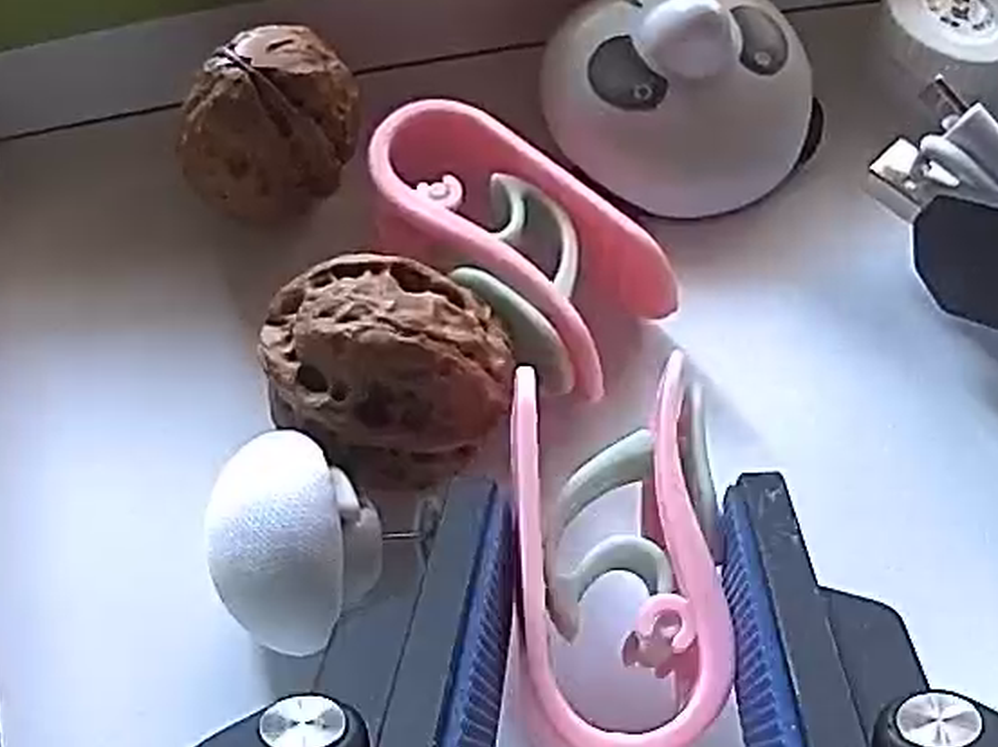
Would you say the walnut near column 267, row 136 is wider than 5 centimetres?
no
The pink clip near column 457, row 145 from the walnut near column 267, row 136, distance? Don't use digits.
three centimetres
